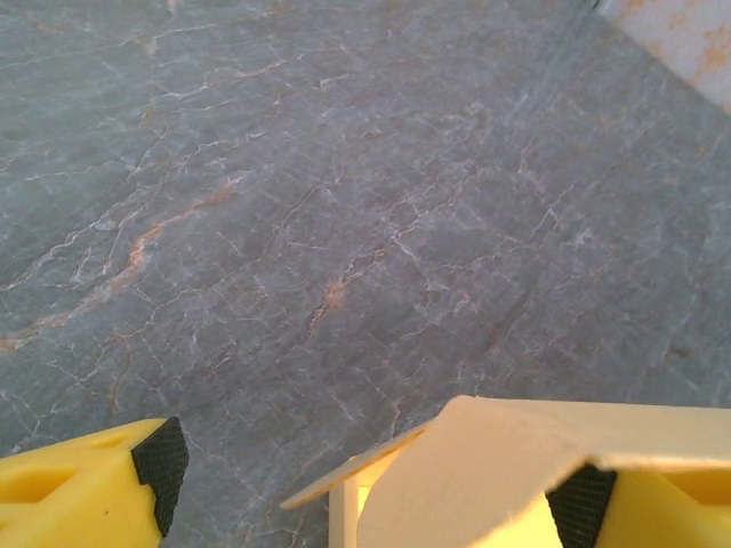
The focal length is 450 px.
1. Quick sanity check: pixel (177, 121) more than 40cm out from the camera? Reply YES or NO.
NO.
